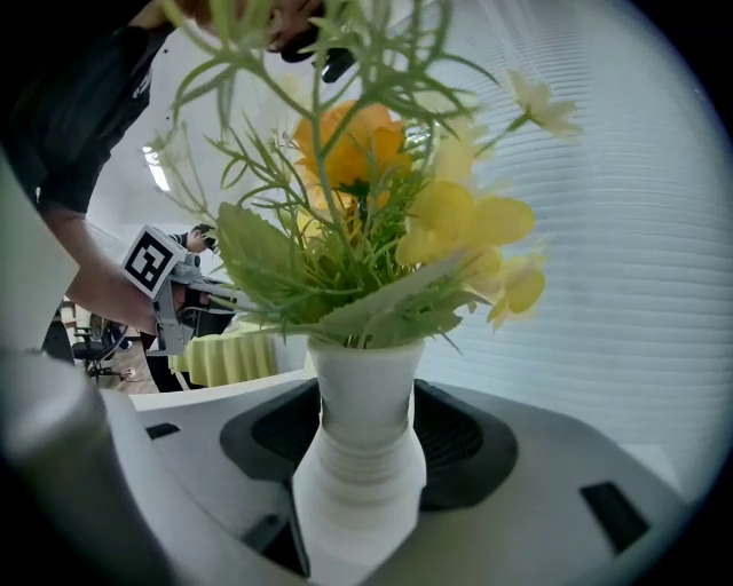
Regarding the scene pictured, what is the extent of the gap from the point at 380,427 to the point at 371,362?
0.04 meters

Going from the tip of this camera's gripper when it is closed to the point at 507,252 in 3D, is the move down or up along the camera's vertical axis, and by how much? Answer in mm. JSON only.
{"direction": "up", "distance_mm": 112}

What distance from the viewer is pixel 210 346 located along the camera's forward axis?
2.113 ft

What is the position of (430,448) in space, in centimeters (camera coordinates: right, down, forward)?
(3.4, 8.7, 7.3)

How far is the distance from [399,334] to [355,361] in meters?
0.02

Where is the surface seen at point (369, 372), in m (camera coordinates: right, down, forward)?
(0.001, 0.036, 0.073)

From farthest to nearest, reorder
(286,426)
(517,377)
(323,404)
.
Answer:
(517,377)
(323,404)
(286,426)

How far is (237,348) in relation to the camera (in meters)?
0.76

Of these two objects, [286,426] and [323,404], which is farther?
[323,404]

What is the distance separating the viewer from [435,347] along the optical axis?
1.025 feet

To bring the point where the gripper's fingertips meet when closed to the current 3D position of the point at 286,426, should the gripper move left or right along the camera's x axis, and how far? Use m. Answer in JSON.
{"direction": "left", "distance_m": 0.031}

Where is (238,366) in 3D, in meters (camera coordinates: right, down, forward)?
(-0.681, 0.400, 0.747)

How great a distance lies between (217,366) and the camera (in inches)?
25.88

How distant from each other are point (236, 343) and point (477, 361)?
101.8 cm

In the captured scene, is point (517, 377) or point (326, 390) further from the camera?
point (517, 377)

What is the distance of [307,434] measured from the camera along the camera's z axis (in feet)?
0.26

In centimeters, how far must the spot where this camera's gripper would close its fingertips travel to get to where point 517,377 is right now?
27.1

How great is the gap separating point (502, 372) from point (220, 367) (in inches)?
42.76

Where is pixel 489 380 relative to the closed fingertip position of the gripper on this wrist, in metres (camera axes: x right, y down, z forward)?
(0.211, 0.097, 0.129)

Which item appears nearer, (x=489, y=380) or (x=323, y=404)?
(x=323, y=404)

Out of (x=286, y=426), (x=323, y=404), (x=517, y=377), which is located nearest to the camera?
(x=286, y=426)

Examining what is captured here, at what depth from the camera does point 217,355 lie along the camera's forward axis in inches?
26.25

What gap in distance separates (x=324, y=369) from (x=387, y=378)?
0.100ft

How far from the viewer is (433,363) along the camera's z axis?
1.034 feet

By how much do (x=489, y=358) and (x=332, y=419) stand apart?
27.2cm

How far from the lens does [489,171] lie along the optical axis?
0.22 meters

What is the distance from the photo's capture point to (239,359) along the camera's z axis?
759 millimetres
